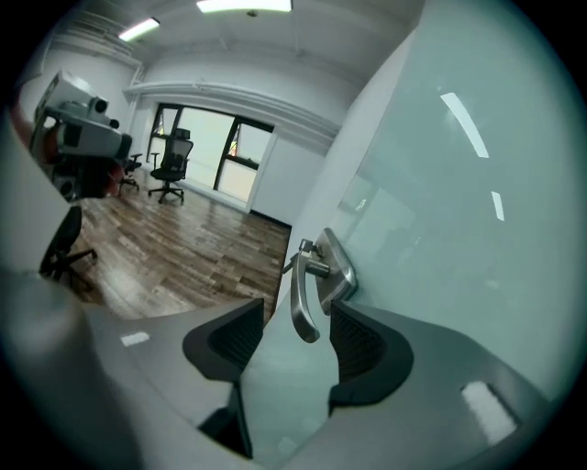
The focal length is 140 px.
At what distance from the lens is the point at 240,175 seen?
2.50m

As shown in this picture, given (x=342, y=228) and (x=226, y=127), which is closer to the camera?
(x=342, y=228)

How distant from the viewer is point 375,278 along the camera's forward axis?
0.14m

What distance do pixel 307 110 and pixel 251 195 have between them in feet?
5.48

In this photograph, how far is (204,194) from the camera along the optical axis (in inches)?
96.22

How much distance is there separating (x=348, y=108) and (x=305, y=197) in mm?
1676

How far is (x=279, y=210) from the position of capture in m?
2.55

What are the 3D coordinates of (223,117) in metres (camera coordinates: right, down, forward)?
(-1.402, -2.167, 2.035)

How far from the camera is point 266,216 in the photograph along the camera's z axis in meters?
2.61

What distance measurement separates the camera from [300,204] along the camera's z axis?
247.4 centimetres

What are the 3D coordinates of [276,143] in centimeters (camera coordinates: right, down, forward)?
(-33.1, -146.3, 208.9)

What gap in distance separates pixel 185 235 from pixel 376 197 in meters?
1.85

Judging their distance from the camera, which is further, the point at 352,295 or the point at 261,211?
the point at 261,211

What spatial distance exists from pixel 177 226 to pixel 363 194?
2.00 meters

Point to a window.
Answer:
[206, 151]

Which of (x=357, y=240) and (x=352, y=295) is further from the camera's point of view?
(x=357, y=240)

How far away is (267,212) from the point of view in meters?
2.58

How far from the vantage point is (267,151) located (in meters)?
2.14
